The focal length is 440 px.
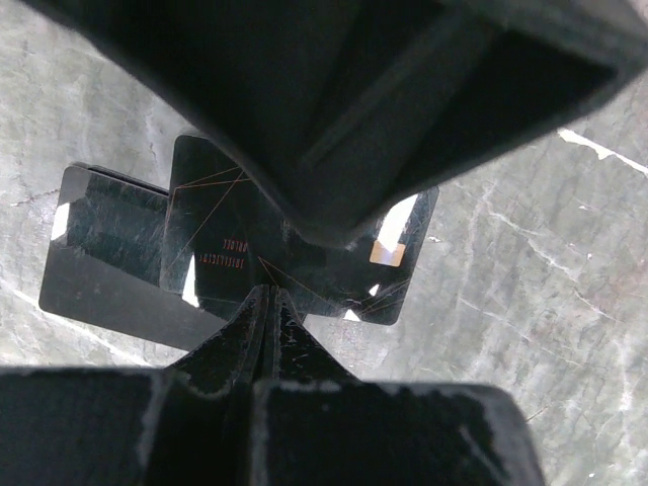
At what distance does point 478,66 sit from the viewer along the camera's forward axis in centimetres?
6.5

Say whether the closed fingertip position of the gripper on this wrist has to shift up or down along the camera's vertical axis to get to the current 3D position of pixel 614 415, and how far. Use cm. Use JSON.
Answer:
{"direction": "down", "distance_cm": 5.7}

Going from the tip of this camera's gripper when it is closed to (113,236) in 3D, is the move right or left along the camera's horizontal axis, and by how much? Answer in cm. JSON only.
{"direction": "left", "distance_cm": 5.2}

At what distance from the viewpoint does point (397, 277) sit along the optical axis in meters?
0.159

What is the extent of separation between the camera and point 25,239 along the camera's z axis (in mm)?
137

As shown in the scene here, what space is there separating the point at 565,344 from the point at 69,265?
0.618ft

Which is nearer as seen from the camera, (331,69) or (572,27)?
(572,27)

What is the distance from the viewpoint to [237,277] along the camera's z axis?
14.9 cm

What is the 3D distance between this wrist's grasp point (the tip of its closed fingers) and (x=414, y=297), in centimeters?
5.3

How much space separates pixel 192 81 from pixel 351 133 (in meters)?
0.028

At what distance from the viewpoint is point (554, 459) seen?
203mm

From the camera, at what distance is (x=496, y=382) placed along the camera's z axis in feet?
0.600

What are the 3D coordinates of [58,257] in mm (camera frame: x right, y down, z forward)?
(-89, 5, 138)

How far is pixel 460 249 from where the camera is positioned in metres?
0.159

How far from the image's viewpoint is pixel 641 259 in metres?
0.170

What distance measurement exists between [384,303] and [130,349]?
9.5cm

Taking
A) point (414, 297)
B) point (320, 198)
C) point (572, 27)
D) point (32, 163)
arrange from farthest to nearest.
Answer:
1. point (414, 297)
2. point (32, 163)
3. point (320, 198)
4. point (572, 27)

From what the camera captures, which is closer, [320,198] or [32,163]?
[320,198]

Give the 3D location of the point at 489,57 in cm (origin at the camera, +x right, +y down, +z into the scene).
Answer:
(2.3, -2.6, 6.3)

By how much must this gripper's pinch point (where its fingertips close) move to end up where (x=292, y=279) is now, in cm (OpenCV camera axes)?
(0.6, -0.5, 0.4)

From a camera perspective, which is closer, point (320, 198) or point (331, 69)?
point (331, 69)

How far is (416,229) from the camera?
0.153 m

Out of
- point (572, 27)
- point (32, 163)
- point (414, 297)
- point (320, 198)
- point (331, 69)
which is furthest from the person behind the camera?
point (414, 297)

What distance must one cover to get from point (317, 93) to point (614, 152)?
127mm

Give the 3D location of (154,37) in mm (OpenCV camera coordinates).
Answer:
(-23, -28, 57)

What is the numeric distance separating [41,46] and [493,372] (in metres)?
0.194

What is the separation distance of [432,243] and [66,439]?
0.140 metres
